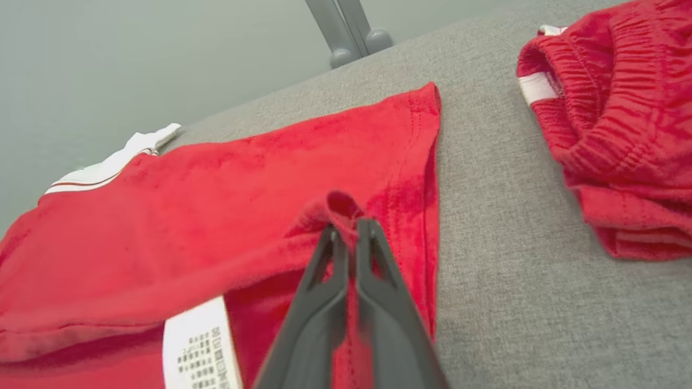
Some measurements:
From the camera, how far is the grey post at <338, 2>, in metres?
0.506
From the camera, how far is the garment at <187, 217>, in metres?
0.232
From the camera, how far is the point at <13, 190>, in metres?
0.774
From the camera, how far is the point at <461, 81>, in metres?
0.235
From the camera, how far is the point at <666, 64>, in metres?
0.143
